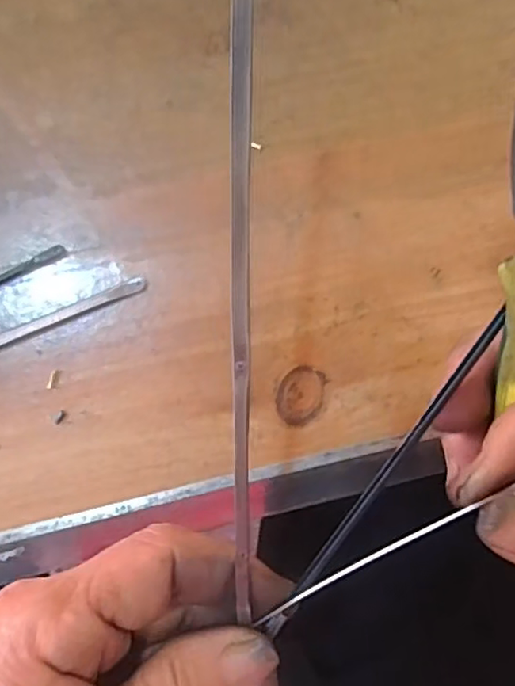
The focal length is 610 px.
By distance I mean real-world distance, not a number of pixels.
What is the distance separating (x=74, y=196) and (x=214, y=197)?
1.91 inches

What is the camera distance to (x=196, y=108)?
212 millimetres

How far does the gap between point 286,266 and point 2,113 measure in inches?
4.41

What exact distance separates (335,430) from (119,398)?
0.249 feet

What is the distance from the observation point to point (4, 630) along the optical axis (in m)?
0.143

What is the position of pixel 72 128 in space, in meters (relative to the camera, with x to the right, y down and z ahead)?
(-0.065, -0.075, 0.209)

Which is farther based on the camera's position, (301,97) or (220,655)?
(301,97)

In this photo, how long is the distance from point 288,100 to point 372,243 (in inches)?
2.31

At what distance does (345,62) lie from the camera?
0.214 m

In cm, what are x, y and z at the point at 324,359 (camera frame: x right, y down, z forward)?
(2.3, 0.6, 21.3)

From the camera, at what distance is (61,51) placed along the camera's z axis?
208 millimetres

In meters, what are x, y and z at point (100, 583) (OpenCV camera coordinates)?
(-0.040, 0.061, 0.155)

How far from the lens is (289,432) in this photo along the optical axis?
212 millimetres

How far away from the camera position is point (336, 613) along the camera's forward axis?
0.304m

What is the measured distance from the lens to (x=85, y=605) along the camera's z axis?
0.150m

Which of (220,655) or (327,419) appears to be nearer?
(220,655)

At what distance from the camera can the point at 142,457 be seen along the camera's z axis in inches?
8.22

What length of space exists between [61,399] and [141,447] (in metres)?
0.032

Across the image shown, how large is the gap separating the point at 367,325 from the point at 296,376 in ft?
0.101

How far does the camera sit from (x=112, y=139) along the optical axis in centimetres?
20.9

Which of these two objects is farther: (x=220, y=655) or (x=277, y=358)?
(x=277, y=358)
